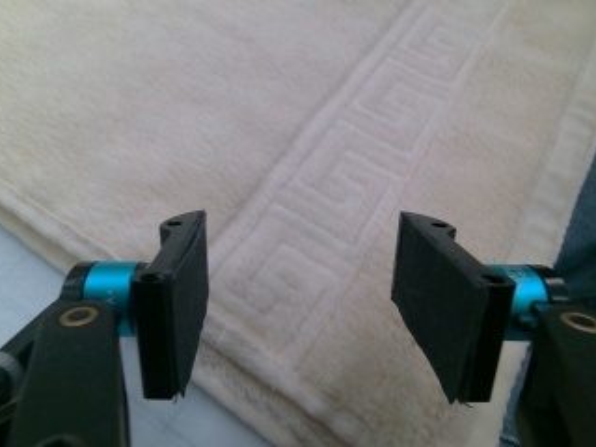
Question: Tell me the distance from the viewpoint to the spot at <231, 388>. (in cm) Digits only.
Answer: 11.5

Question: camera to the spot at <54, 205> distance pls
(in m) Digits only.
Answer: 0.136

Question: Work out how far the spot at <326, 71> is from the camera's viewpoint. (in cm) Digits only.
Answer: 19.1

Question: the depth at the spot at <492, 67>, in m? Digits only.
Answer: 0.209

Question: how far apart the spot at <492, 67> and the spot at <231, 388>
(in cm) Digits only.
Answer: 19.4

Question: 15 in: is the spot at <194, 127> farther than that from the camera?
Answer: No.

